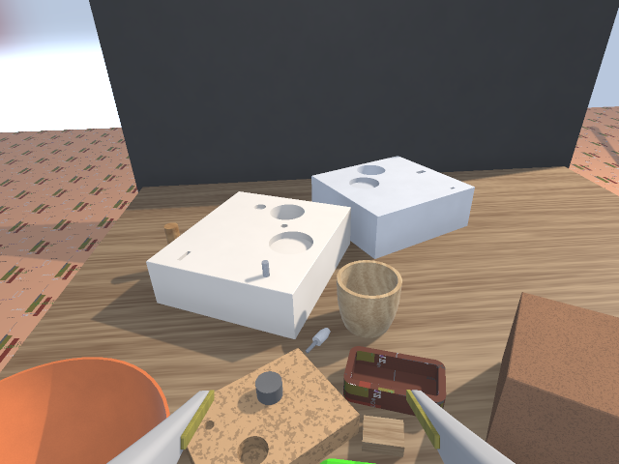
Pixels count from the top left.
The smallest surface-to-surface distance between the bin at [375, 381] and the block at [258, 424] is 1.2 cm.
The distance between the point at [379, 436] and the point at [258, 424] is 9.6 cm.
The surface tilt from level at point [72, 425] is 61 degrees.
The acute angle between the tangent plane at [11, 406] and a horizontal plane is 69 degrees.
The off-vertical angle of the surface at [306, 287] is 0 degrees.
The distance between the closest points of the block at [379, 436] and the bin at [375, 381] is 1.6 cm.
